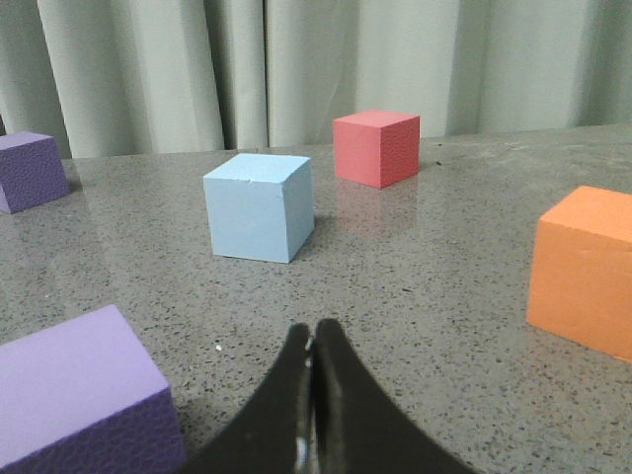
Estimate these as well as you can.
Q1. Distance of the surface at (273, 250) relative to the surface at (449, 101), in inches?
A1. 14.9 inches

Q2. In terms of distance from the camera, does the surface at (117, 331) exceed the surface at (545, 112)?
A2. nope

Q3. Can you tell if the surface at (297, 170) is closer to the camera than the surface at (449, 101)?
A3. yep

